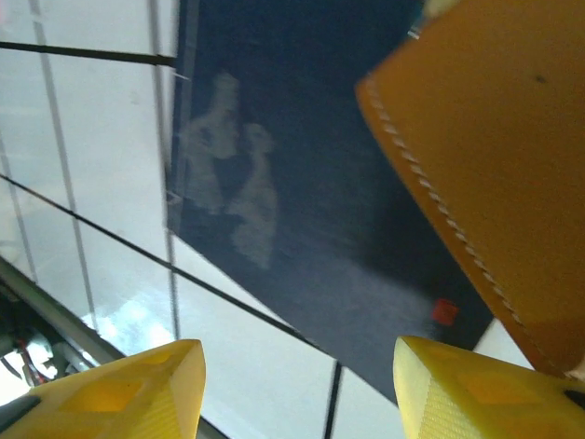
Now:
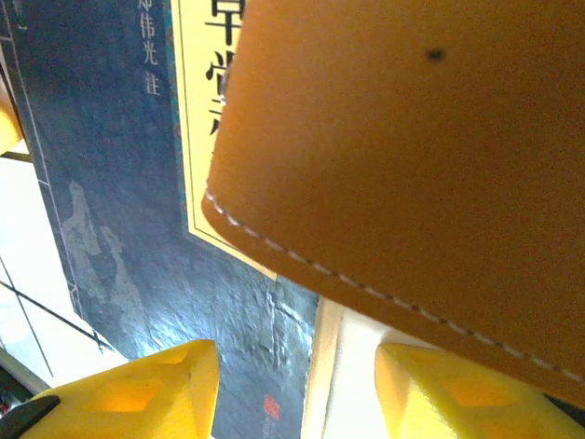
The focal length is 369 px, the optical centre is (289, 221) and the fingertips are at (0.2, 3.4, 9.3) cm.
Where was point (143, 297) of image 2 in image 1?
[283, 204]
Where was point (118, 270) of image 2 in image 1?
[254, 174]
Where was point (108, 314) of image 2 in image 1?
[216, 226]
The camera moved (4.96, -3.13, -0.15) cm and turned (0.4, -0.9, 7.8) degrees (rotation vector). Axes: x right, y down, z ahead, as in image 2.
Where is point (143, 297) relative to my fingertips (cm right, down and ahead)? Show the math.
Match in image 1: (283, 204)
Lens distortion: small
Corrected for the turn = (283, 204) rotated by (-0.4, 0.9, -7.8) degrees = (287, 207)
Disparity in x = 287 - 143 = 144 px
Pixels from centre = 287 - 289 = -2 px
Depth = (focal length · move right - pixels from centre · move ahead) / disparity = (369 · 4.96 - (-2) · (-0.15)) / 144 = (1830.24 - 0.3) / 144 = 1829.94 / 144 = 12.7 cm
Right of the camera = (x - centre x) · depth / focal length = (143 - 289) · 12.7 / 369 = -5.0 cm
Down from the camera = (y - centre y) · depth / focal length = (297 - 221) · 12.7 / 369 = 2.6 cm
Offset = (right, down, depth) - fingertips = (-5.0, 2.6, 12.7) - (0.2, 3.4, 9.3) = (-5.2, -0.8, 3.4) cm
Would closing now pinch that exact spot? no
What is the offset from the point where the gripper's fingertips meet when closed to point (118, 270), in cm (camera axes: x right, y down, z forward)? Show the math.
Match in image 1: (254, 174)
Lens distortion: small
Corrected for the turn = (254, 174) rotated by (-0.4, 0.9, -7.8) degrees = (254, 181)
Disparity in x = 254 - 118 = 136 px
Pixels from centre = 254 - 289 = -35 px
Depth = (focal length · move right - pixels from centre · move ahead) / disparity = (369 · 4.96 - (-35) · (-0.15)) / 136 = (1830.24 - 5.25) / 136 = 1824.99 / 136 = 13.4 cm
Right of the camera = (x - centre x) · depth / focal length = (118 - 289) · 13.4 / 369 = -6.2 cm
Down from the camera = (y - centre y) · depth / focal length = (270 - 221) · 13.4 / 369 = 1.8 cm
Offset = (right, down, depth) - fingertips = (-6.2, 1.8, 13.4) - (0.2, 3.4, 9.3) = (-6.4, -1.6, 4.1) cm
Would closing now pinch that exact spot? no
